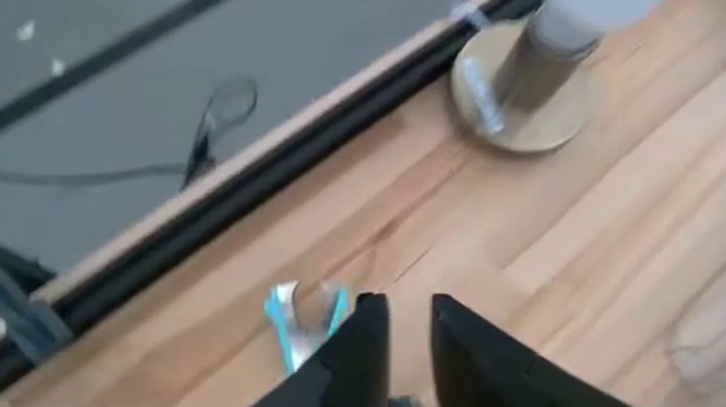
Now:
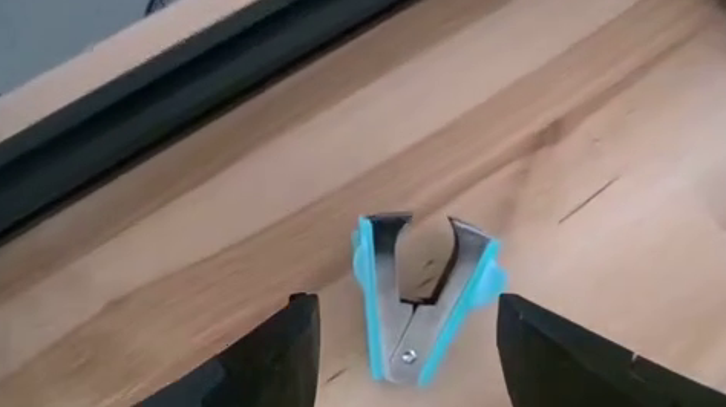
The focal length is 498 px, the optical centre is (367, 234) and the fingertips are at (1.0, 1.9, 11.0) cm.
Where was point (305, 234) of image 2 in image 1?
[248, 306]
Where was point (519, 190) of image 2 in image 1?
[372, 263]
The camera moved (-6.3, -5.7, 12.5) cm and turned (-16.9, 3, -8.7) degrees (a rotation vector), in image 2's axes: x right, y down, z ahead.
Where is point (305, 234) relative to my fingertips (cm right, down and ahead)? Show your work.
Match in image 1: (248, 306)
Lens distortion: small
Without the rotation = (248, 306) rotated by (16.9, -3, 8.7) degrees = (221, 137)
Parallax in y = 137 - 234 = -97 px
Pixels from centre = 137 - 234 = -97 px
Depth = (focal length * move down - pixels from centre * move ahead) / parallax = (498 * (-5.7) - (-97) * 12.5) / (-97) = (-2838.6 - (-1212.5)) / (-97) = -1626.1 / (-97) = 16.8 cm
Right of the camera = (x - centre x) * depth / focal length = (305 - 367) * 16.8 / 498 = -2.1 cm
Down from the camera = (y - centre y) * depth / focal length = (234 - 234) * 16.8 / 498 = 0.0 cm
Offset = (right, down, depth) - fingertips = (-2.1, 0.0, 16.8) - (1.0, 1.9, 11.0) = (-3.1, -1.9, 5.8) cm
Between the fingers? no
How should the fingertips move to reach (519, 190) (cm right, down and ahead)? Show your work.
Match in image 1: (372, 263)
Lens distortion: small
Without the rotation = (372, 263) rotated by (16.9, -3, 8.7) degrees = (352, 113)
Parallax in x = 352 - 519 = -167 px
Pixels from centre = 352 - 367 = -15 px
Depth = (focal length * move right - pixels from centre * move ahead) / parallax = (498 * (-6.3) - (-15) * 12.5) / (-167) = (-3137.4 - (-187.5)) / (-167) = -2949.9 / (-167) = 17.7 cm
Right of the camera = (x - centre x) * depth / focal length = (519 - 367) * 17.7 / 498 = 5.4 cm
Down from the camera = (y - centre y) * depth / focal length = (190 - 234) * 17.7 / 498 = -1.6 cm
Offset = (right, down, depth) - fingertips = (5.4, -1.6, 17.7) - (1.0, 1.9, 11.0) = (4.4, -3.5, 6.7) cm
Between the fingers? no
